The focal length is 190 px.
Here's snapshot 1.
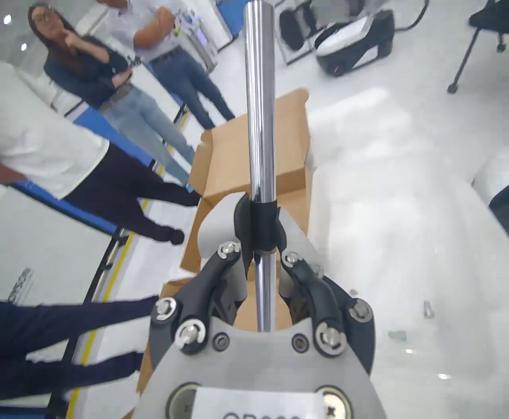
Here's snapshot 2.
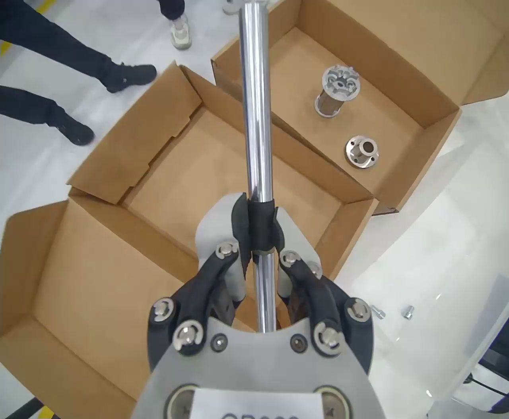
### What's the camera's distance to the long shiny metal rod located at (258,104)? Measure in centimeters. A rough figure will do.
11

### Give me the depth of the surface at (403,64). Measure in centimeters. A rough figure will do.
27

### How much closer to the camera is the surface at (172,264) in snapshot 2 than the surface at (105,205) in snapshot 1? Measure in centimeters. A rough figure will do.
63

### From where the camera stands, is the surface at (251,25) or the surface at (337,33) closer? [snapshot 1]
surface at (251,25)

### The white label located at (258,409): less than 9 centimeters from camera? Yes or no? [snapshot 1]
yes

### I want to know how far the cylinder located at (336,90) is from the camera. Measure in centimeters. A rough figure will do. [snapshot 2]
28

